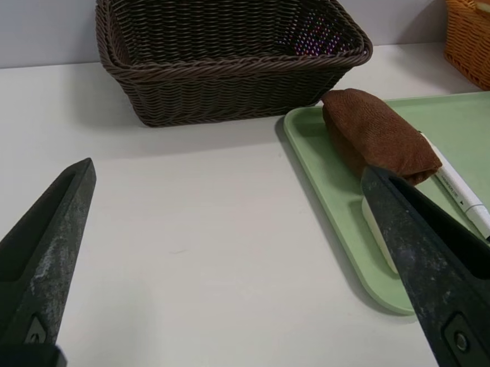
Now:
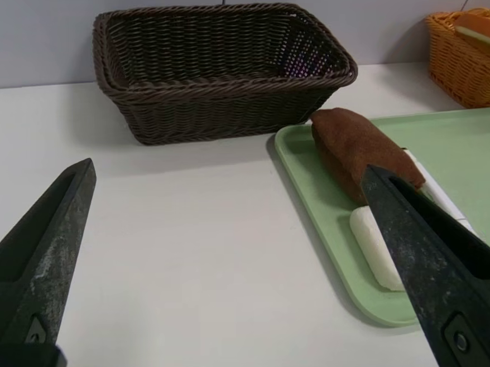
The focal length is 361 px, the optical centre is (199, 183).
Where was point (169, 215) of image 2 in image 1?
[174, 198]
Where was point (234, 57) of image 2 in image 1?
[242, 37]
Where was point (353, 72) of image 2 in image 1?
[368, 50]
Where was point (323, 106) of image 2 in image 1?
[335, 87]
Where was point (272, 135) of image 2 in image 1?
[281, 118]
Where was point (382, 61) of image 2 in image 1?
[396, 41]
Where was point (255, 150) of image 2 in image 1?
[264, 133]
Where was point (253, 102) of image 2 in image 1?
[262, 82]
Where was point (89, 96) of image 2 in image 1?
[92, 75]
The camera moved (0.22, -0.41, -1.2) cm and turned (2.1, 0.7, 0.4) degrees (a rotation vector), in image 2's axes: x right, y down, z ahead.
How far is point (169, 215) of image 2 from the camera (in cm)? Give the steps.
Same point in image 1: (174, 198)
Lens distortion: small
Corrected for the turn = (174, 198) rotated by (-2.1, -0.7, -0.4) degrees = (170, 211)
Parallax in y = 211 - 215 = -4 px, too small to triangulate
Depth: about 38.1 cm
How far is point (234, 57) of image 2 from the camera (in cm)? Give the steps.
Same point in image 1: (242, 37)
Lens distortion: small
Corrected for the turn = (242, 37) rotated by (-2.1, -0.7, -0.4) degrees = (236, 52)
Parallax in y = 52 - 57 = -5 px, too small to triangulate
Depth: about 55.0 cm
